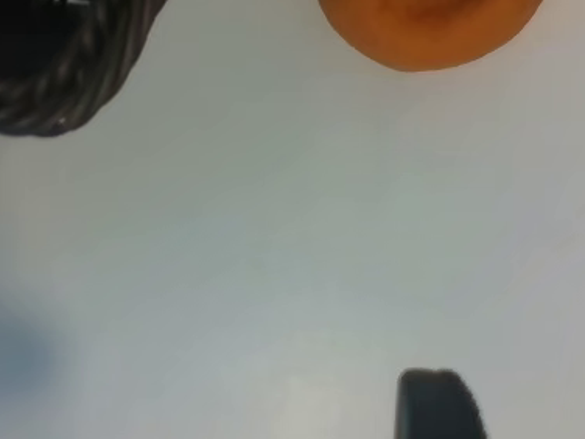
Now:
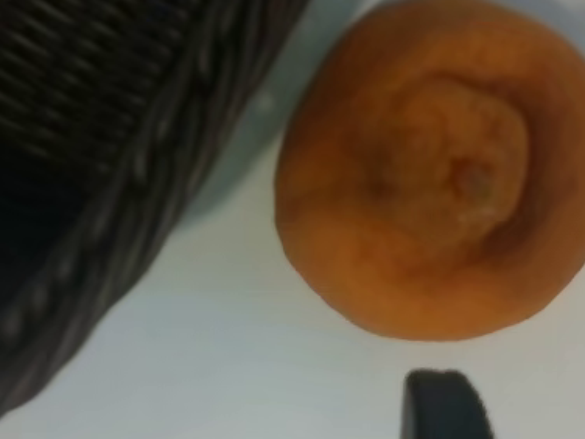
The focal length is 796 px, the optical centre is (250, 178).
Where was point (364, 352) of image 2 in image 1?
[391, 93]
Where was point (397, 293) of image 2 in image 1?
[409, 32]
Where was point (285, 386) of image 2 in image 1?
[337, 125]
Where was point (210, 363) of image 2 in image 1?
[281, 117]
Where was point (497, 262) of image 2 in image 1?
out of view
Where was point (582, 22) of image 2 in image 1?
out of view
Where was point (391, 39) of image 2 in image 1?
out of view
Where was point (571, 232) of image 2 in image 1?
out of view
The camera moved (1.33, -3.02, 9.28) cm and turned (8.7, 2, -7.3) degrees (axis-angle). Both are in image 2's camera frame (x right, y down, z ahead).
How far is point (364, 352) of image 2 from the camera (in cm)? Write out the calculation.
Match in image 1: (391, 93)
Lens distortion: small
Without the rotation = (391, 93) rotated by (-8.7, -2, 7.3) degrees = (364, 231)
Shift in y = 231 - 352 = -121 px
Pixels from centre = 231 - 178 = 53 px
Depth = (focal length * move down - pixels from centre * move ahead) / shift = (796 * (-3.02) - 53 * 9.28) / (-121) = (-2403.92 - 491.84) / (-121) = -2895.76 / (-121) = 23.9 cm
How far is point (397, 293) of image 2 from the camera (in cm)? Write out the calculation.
Match in image 1: (409, 32)
Lens distortion: small
Without the rotation = (409, 32) rotated by (-8.7, -2, 7.3) degrees = (388, 174)
Shift in y = 174 - 293 = -119 px
Pixels from centre = 174 - 178 = -4 px
Depth = (focal length * move down - pixels from centre * move ahead) / shift = (796 * (-3.02) - (-4) * 9.28) / (-119) = (-2403.92 - (-37.12)) / (-119) = -2366.8 / (-119) = 19.9 cm
